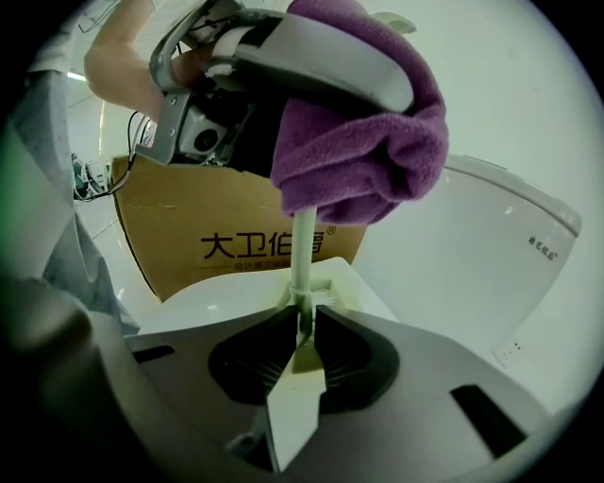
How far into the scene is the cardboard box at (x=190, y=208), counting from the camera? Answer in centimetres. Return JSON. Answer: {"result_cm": 28.3}
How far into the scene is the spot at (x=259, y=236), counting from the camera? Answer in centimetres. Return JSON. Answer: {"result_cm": 37.5}
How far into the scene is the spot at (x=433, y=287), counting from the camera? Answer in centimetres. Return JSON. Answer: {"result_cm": 21.7}
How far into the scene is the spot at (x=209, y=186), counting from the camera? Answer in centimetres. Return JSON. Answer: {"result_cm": 27.7}
